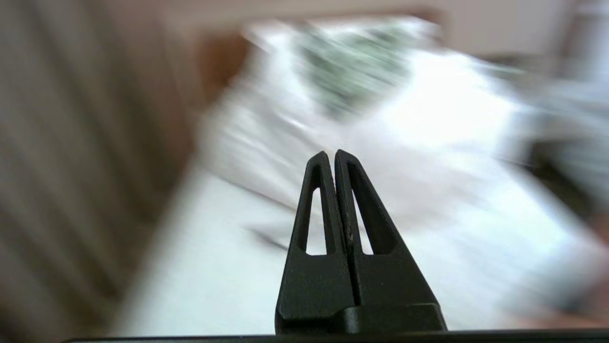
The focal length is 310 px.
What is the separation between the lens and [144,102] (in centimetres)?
164.1

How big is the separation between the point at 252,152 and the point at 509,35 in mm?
1509

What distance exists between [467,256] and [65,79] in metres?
1.641

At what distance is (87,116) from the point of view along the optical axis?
1.364 m

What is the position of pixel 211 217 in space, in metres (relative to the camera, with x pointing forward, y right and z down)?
(0.989, -0.302, 0.139)

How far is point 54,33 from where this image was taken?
4.130ft

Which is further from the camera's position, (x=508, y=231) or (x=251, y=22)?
(x=251, y=22)

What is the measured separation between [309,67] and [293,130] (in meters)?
0.192

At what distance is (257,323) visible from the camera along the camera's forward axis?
2.323ft

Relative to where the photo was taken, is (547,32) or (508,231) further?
(547,32)

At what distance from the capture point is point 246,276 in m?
0.812

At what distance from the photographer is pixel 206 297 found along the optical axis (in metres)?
0.766

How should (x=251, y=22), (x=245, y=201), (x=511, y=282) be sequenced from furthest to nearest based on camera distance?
1. (x=251, y=22)
2. (x=245, y=201)
3. (x=511, y=282)

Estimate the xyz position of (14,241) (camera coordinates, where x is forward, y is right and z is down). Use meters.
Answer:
(1.018, -0.965, 0.226)

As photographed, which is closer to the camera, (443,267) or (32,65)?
(443,267)

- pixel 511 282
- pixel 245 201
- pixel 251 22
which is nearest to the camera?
pixel 511 282

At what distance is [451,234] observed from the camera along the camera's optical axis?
2.873 feet

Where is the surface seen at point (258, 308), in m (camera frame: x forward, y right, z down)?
(0.737, -0.111, 0.322)

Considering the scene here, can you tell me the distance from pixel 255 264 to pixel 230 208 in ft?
0.811

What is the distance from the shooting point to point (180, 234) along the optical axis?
3.071 ft

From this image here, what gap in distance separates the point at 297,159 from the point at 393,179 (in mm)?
290

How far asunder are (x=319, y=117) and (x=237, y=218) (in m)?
0.406

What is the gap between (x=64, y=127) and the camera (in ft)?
4.153
